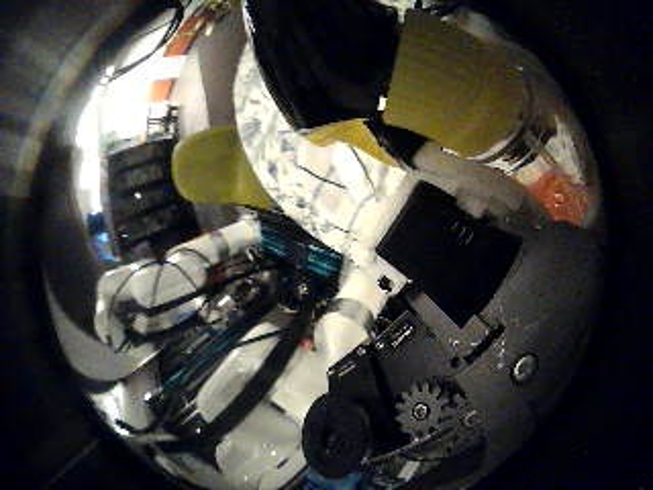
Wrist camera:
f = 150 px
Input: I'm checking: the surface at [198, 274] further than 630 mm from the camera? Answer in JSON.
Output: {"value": false}
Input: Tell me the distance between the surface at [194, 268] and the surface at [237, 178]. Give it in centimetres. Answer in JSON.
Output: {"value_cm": 74.8}
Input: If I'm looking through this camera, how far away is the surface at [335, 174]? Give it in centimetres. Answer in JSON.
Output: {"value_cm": 19.0}
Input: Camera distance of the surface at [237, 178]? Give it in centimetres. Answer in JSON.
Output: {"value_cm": 86.2}
